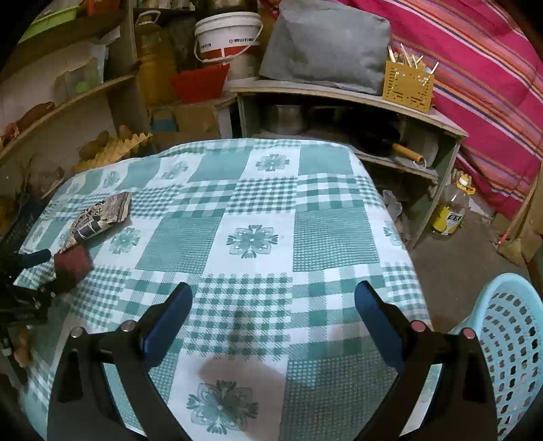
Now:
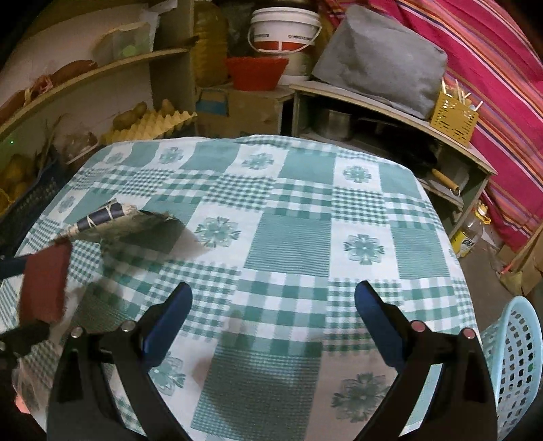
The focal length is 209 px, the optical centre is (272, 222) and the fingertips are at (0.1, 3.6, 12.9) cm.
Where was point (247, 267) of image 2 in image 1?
[137, 268]
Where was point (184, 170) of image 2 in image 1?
[116, 191]
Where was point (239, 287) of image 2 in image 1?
[127, 285]
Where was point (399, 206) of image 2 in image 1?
[315, 187]
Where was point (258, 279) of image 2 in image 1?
[142, 278]
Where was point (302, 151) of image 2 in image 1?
[219, 151]
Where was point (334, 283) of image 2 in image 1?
[206, 279]
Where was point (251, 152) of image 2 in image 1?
[171, 163]
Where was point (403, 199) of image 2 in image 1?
[323, 178]
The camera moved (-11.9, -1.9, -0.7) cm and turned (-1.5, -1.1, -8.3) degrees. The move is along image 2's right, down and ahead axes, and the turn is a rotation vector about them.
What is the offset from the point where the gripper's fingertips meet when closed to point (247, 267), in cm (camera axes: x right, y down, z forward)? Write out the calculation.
Match in image 1: (137, 268)
Lens distortion: too large to triangulate
Depth ≈ 19.2 cm
Right of the camera = (x - centre x) · depth / focal length = (247 - 272) · 19.2 / 209 = -2.3 cm
Down from the camera = (y - centre y) · depth / focal length = (267 - 222) · 19.2 / 209 = 4.1 cm
From the fingertips = (right, down, depth) - fingertips = (-2.3, 4.1, 19.2) - (0.1, 3.6, 12.9) = (-2.4, 0.5, 6.3) cm
Would closing now pinch that exact spot? no
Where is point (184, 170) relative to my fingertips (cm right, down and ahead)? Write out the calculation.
Match in image 1: (116, 191)
Lens distortion: too large to triangulate
Depth ≈ 30.4 cm
Right of the camera ≈ -14.0 cm
Down from the camera ≈ -8.3 cm
From the fingertips = (right, down, depth) - fingertips = (-14.0, -8.3, 30.4) - (0.1, 3.6, 12.9) = (-14.1, -11.9, 17.5) cm
Would closing now pinch that exact spot? no
